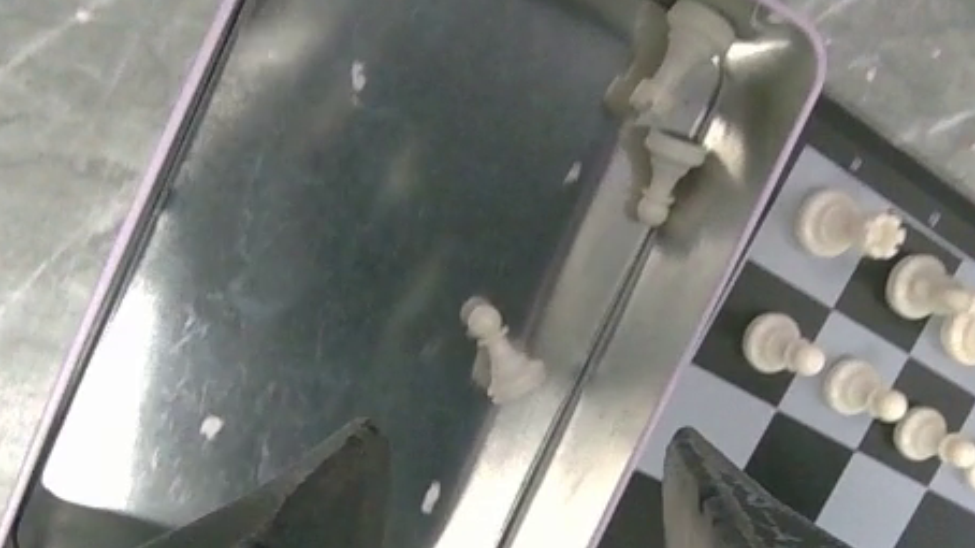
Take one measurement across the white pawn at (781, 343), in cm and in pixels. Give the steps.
Actual span: about 2.0 cm
Edges: (743, 341), (816, 346)
Apparent span = sqrt((816 - 743)^2 + (346 - 341)^2) = 73 px
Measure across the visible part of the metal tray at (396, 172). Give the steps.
Actual span: about 12.5 cm
Edges: (149, 176), (653, 412)
Apparent span = sqrt((653 - 149)^2 + (412 - 176)^2) = 557 px
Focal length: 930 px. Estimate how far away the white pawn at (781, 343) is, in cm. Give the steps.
Distance from the camera = focal length * actual span / apparent span = 930 * 2.0 / 73 = 25.5 cm
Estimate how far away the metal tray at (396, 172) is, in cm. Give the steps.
Distance from the camera = focal length * actual span / apparent span = 930 * 12.5 / 557 = 20.9 cm
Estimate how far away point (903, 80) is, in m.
0.27
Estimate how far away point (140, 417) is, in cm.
21.8
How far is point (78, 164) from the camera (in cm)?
20.3
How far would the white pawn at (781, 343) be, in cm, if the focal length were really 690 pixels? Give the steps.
Distance from the camera = focal length * actual span / apparent span = 690 * 2.0 / 73 = 18.9 cm
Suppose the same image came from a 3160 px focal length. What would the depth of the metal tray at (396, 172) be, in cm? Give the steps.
Distance from the camera = focal length * actual span / apparent span = 3160 * 12.5 / 557 = 70.9 cm
